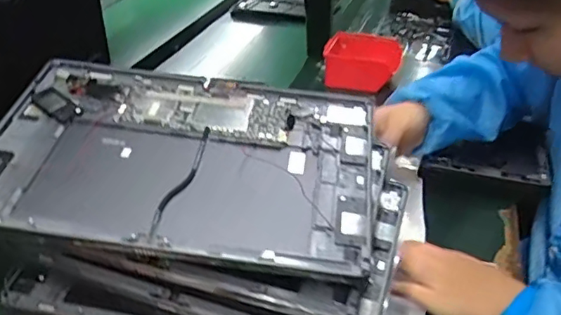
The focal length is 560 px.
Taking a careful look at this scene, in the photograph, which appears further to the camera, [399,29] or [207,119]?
[399,29]

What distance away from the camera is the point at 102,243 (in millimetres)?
318

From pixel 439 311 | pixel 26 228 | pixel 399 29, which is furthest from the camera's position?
pixel 399 29

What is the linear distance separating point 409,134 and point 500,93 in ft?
0.527

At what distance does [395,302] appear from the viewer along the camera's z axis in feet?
1.828

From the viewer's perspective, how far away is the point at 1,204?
1.083 ft

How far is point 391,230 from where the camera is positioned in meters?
0.405

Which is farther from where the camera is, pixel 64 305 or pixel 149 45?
pixel 149 45

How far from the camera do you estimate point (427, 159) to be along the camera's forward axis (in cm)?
72.3

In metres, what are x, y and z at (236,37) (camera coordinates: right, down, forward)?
(-0.105, -0.288, 1.333)

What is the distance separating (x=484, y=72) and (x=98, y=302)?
594 millimetres

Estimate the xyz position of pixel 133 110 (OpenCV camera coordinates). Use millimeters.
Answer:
(-106, -34, 401)

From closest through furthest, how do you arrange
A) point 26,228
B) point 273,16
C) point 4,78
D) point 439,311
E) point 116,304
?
point 26,228 < point 116,304 < point 439,311 < point 4,78 < point 273,16

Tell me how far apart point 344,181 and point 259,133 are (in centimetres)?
7.1

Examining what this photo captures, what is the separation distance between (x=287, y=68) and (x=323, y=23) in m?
0.361

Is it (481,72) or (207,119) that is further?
(481,72)

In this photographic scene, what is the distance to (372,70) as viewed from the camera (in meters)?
0.967

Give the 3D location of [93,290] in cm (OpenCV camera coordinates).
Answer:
(-12.3, 8.7, 36.6)

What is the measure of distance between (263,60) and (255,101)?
938 millimetres

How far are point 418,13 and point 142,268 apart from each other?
3.707ft

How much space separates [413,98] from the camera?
0.683 metres

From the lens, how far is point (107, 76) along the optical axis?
0.433 m

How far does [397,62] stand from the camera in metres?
0.970
